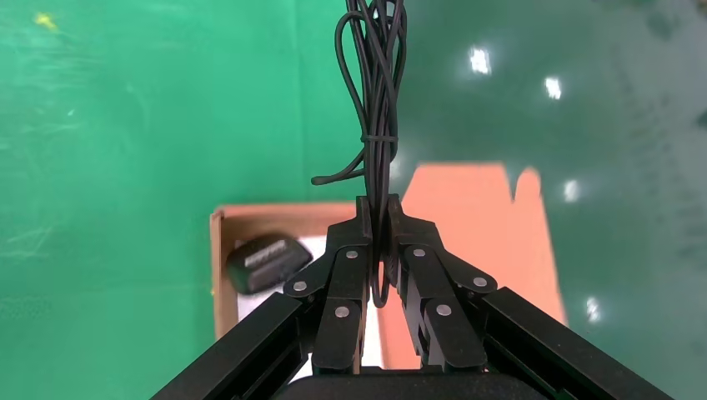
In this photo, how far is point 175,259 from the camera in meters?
0.314

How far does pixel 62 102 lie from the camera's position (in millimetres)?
289

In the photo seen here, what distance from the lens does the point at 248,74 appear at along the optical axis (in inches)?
15.11

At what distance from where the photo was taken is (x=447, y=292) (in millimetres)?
95

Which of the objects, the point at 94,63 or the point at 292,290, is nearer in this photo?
the point at 292,290

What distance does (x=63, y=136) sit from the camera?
0.285 metres

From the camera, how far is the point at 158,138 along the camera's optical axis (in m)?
0.323

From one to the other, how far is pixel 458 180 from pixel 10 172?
0.416 m

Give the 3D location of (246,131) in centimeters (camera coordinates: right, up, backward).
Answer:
(-11.1, 7.4, -36.9)

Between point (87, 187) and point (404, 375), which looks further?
point (87, 187)

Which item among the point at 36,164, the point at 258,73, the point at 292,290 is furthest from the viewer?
the point at 258,73

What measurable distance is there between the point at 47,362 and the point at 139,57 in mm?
257

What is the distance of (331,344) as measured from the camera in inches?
3.13

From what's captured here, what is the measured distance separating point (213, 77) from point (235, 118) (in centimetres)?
4.6

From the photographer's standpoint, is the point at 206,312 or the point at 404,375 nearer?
the point at 404,375

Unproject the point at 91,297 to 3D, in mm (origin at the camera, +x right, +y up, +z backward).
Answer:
(-204, -72, -278)

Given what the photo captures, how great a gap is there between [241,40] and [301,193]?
176 mm

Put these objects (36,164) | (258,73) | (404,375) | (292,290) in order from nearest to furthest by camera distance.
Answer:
(404,375) < (292,290) < (36,164) < (258,73)

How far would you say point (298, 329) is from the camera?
0.310 feet

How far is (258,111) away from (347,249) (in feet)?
0.990

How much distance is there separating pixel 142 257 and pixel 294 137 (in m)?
0.189

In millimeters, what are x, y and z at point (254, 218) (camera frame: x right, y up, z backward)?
(-93, -14, -335)

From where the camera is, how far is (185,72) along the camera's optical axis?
34.8 centimetres
